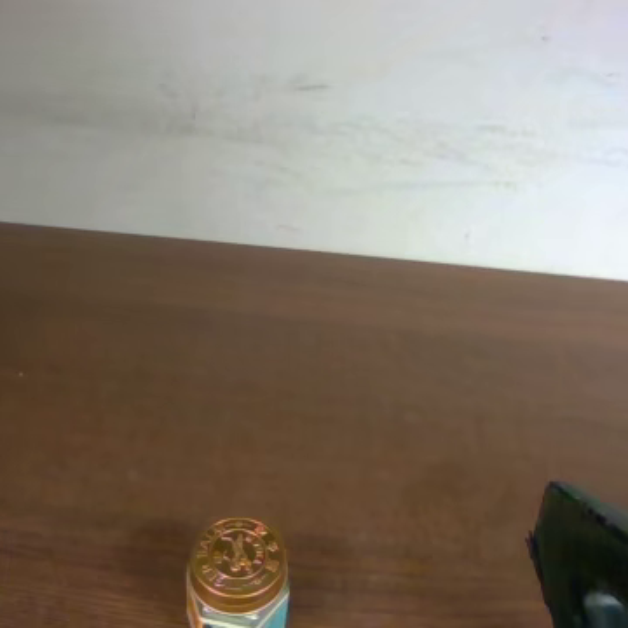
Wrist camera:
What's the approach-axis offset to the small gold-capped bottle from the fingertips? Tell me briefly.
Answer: Still 8.3 centimeters.
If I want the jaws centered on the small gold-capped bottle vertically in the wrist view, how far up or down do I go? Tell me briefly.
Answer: You need 11.5 centimeters down.
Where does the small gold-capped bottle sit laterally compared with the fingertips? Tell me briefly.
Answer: About 1.2 centimeters to the left.
